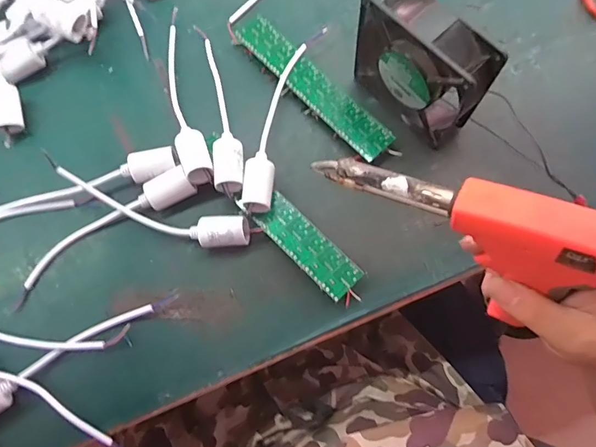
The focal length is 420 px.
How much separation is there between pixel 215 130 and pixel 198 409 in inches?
13.76

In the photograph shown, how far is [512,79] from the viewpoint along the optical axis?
1.464ft

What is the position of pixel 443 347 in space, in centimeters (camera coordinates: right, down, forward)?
(20.0, 17.1, 58.5)

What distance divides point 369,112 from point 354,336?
0.301 metres

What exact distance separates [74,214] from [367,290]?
29.6cm

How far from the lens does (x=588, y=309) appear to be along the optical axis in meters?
0.269

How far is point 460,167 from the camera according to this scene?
16.61 inches

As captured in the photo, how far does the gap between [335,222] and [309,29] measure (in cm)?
22.1

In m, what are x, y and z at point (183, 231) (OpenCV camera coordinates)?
(-0.108, 0.008, 0.400)

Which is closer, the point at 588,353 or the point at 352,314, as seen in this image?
the point at 588,353

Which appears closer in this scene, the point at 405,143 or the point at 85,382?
the point at 85,382

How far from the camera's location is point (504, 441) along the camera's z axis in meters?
0.304

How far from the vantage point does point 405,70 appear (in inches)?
14.57

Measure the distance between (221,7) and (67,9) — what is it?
0.519 ft

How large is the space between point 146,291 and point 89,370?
0.083 m

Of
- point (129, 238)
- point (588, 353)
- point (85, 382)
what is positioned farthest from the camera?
point (129, 238)

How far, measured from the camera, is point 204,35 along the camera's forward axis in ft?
1.542

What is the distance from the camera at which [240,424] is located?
1.602 ft

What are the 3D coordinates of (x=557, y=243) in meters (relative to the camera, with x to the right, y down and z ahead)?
(0.137, 0.011, 0.226)

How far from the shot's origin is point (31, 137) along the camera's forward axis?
0.449m

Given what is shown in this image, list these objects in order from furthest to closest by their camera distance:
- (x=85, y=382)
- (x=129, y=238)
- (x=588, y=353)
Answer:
(x=129, y=238) > (x=85, y=382) > (x=588, y=353)

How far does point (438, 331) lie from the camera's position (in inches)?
23.25

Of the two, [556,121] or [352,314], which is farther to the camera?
[556,121]
